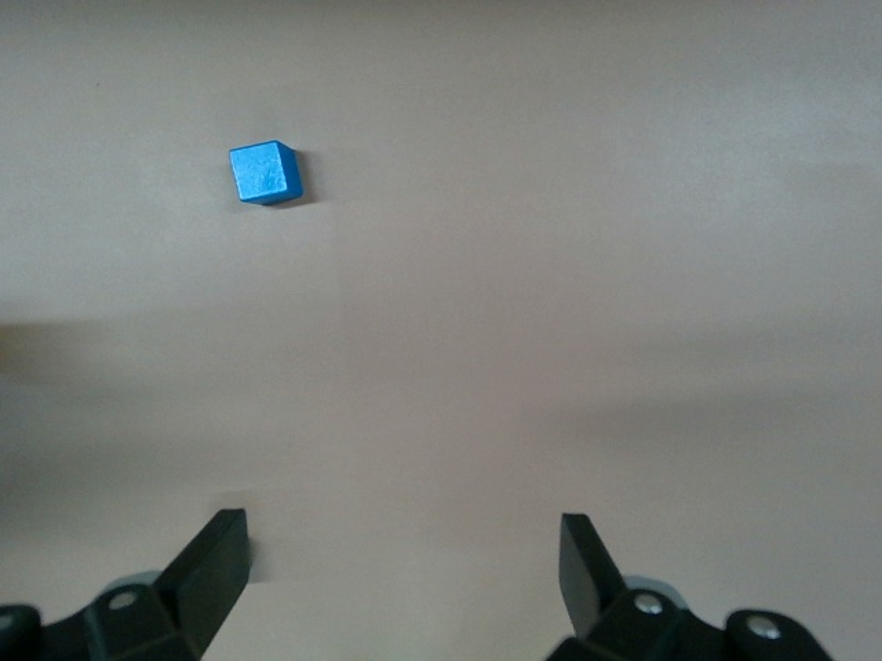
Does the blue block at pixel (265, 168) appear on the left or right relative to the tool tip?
left
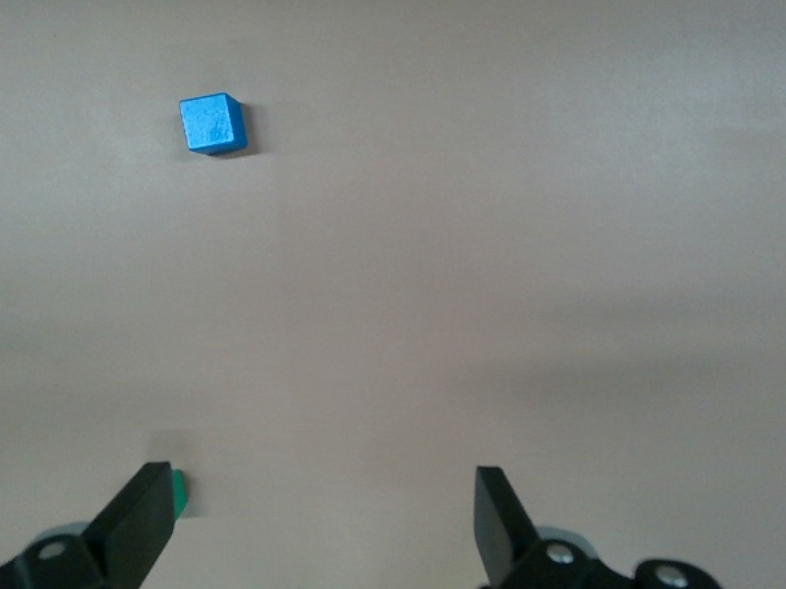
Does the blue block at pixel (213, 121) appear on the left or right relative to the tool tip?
left
